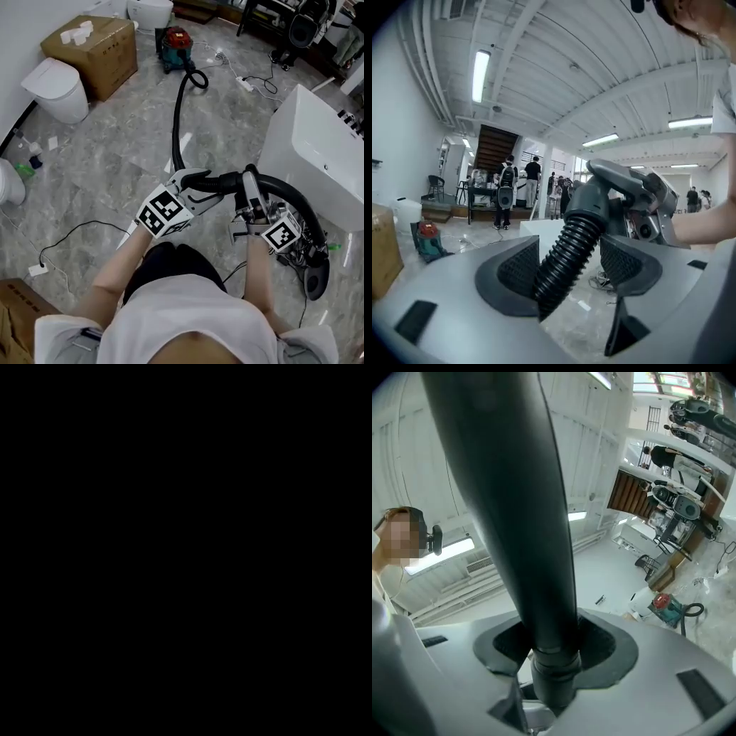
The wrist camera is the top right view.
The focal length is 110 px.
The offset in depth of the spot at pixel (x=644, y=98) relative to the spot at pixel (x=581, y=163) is -374 cm.
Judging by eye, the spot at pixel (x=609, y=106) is 184 cm from the camera.
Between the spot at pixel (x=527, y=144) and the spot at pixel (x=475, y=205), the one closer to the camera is the spot at pixel (x=475, y=205).
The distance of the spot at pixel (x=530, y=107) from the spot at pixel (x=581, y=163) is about 342 cm.
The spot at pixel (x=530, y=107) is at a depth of 235 cm.
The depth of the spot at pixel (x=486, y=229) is 214 cm.
